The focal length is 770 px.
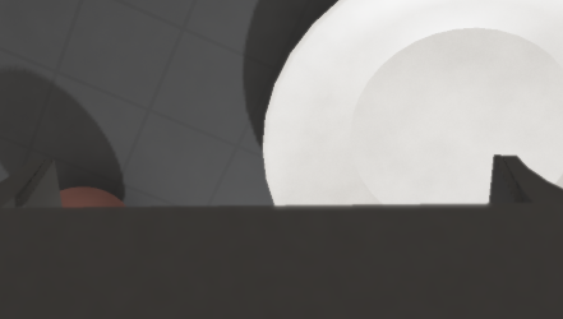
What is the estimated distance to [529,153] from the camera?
1.457 feet

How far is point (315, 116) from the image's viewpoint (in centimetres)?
43.0

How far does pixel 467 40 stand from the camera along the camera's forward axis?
0.41 meters

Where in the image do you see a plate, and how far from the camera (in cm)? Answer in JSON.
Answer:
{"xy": [475, 88], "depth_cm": 42.5}

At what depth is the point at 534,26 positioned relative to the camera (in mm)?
401

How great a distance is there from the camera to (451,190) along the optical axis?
0.46 m

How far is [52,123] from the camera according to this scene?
1.493 feet
